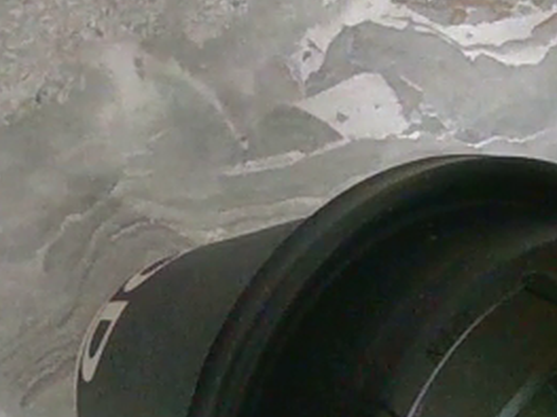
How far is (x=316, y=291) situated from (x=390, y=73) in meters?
0.157

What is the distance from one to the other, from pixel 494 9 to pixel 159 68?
0.394 feet

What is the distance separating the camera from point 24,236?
19.5cm

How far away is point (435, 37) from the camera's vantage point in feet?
0.848

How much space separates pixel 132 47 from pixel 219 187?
4.2cm

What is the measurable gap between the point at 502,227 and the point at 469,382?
0.074 ft

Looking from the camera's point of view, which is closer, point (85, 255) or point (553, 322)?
point (553, 322)

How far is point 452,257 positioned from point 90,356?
4.17 inches

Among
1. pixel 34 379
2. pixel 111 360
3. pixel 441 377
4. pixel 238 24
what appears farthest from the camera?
pixel 238 24

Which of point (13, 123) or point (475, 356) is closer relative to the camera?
point (475, 356)

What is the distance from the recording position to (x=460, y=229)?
108 millimetres

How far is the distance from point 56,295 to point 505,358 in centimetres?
12.7

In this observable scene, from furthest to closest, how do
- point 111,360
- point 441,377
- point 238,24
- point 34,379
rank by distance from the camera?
1. point 238,24
2. point 34,379
3. point 111,360
4. point 441,377

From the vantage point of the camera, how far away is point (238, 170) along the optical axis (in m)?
0.223

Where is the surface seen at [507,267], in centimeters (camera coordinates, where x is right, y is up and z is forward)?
(2.7, -0.7, 9.8)

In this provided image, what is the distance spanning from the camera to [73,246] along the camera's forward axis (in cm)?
20.0

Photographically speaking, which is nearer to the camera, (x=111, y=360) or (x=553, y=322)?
(x=553, y=322)

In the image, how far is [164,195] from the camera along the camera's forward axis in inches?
8.36

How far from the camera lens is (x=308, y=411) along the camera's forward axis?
3.75 inches

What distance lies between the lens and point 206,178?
218 mm

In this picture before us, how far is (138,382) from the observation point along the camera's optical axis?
0.480 ft

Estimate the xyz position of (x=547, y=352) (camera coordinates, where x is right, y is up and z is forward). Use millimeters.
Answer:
(33, -18, 102)

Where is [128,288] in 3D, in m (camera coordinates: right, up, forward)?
(-0.035, -0.019, 0.193)
